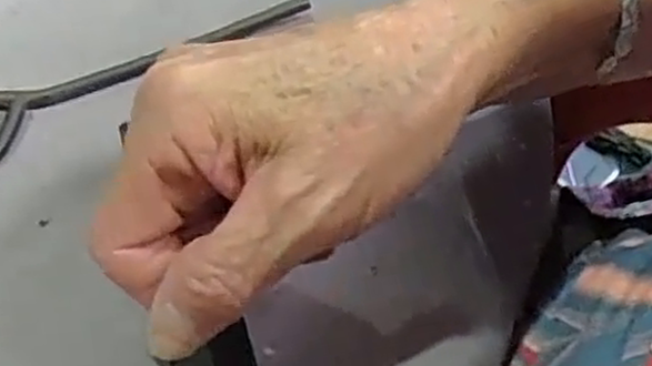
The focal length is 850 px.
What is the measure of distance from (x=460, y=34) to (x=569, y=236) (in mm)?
200

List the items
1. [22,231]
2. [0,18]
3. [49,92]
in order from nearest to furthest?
[22,231]
[49,92]
[0,18]

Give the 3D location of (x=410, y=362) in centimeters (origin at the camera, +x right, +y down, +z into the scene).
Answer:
(2.7, 5.8, 27.4)

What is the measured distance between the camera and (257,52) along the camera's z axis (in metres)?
0.219

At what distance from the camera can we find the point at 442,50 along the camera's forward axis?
223 millimetres

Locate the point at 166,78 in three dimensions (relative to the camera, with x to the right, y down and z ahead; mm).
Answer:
(-40, -27, 215)

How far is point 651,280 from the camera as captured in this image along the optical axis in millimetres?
289

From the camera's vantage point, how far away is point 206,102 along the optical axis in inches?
8.41

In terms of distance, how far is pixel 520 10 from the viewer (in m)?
0.238

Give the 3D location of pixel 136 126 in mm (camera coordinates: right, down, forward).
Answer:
(-48, -14, 215)

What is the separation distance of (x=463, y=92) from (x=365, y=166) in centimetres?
3.6

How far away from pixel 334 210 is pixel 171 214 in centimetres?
4.7

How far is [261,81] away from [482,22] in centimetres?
6.5

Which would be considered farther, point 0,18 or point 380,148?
point 0,18

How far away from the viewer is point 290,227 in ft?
0.685

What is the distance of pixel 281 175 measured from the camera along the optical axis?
0.211m

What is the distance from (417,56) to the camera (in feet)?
0.717

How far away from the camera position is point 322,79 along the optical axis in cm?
21.5

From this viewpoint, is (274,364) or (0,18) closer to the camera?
(274,364)

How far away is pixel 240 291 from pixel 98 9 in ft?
0.700

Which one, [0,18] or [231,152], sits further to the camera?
[0,18]

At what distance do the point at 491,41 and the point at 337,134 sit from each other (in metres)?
0.055

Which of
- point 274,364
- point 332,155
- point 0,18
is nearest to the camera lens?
point 332,155
